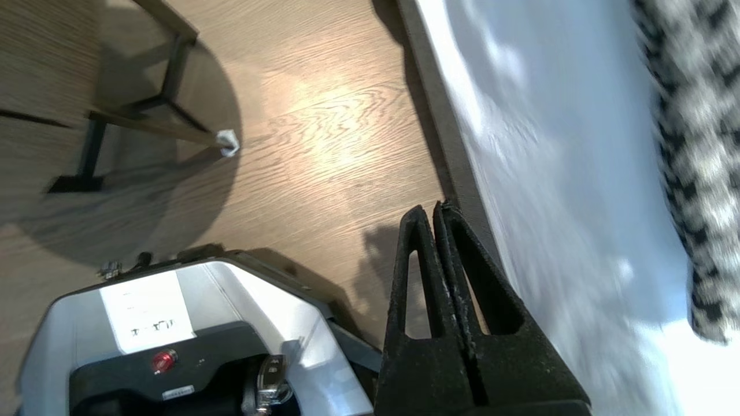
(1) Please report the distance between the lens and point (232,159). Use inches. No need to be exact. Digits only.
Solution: 31
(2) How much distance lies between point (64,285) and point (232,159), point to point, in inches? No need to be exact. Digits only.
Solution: 18
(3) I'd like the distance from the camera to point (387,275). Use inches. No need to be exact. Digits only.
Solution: 31
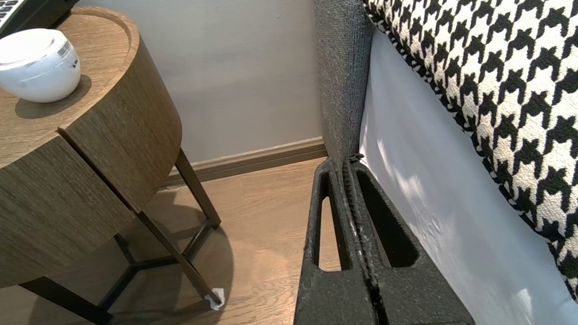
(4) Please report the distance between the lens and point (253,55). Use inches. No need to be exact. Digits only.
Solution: 27
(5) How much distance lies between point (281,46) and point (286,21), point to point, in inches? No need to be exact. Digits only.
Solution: 2
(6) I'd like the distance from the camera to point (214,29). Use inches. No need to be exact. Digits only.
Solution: 25
